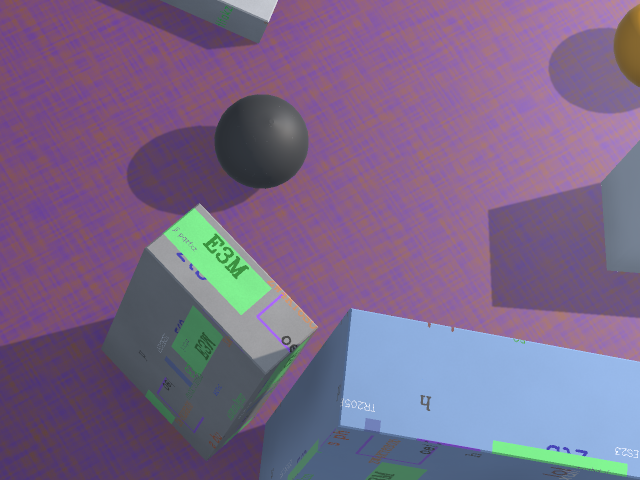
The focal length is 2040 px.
Looking through the camera, the ball seen at 261,141 is about 1194 millimeters away.
The camera sees the box seen at 205,331 at a depth of 1046 millimeters.
Out of the surface at 149,409 and the surface at 384,370, closest to the camera is the surface at 384,370.
